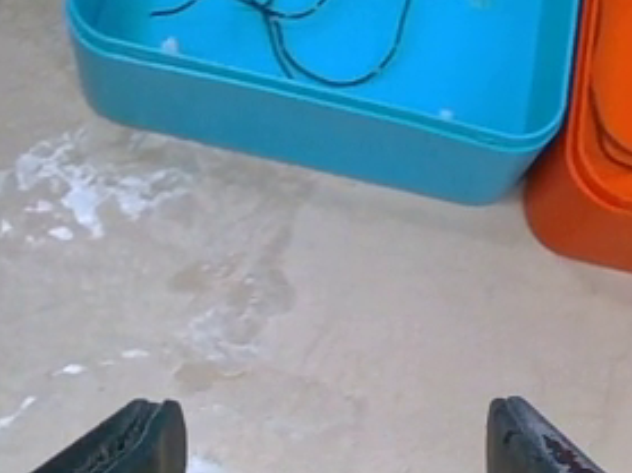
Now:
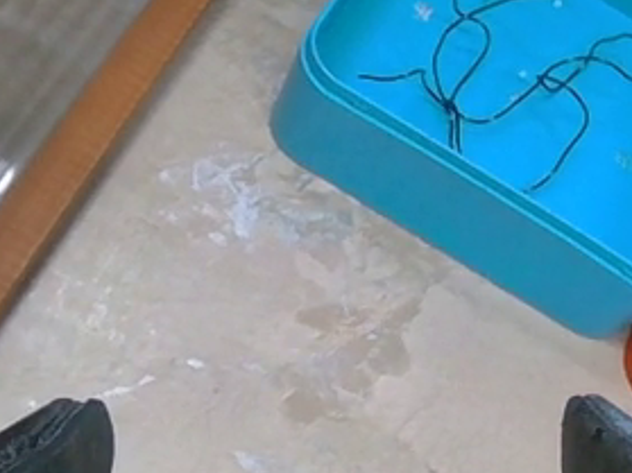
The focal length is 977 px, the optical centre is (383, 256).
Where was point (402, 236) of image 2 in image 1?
[254, 164]
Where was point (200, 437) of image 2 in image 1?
hidden
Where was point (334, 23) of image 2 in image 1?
out of view
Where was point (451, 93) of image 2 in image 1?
out of view
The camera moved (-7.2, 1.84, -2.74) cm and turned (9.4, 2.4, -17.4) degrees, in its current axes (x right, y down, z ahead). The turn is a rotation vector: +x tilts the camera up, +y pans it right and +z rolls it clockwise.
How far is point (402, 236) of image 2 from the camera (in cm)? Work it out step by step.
Match in image 1: (254, 164)
Lens distortion: small
With the camera's turn undone = (254, 164) rotated by (-9.4, -2.4, 17.4) degrees = (223, 282)
Shift in x = 223 - 402 = -179 px
Pixels from centre = 223 - 383 = -160 px
Depth = (focal length * move right - pixels from centre * move ahead) / shift = (977 * (-7.2) - (-160) * (-2.74)) / (-179) = (-7034.4 - 438.4) / (-179) = -7472.8 / (-179) = 41.7 cm
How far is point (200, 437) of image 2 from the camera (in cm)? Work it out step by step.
Match in image 1: hidden, so can't triangulate
Depth ≈ 35.6 cm
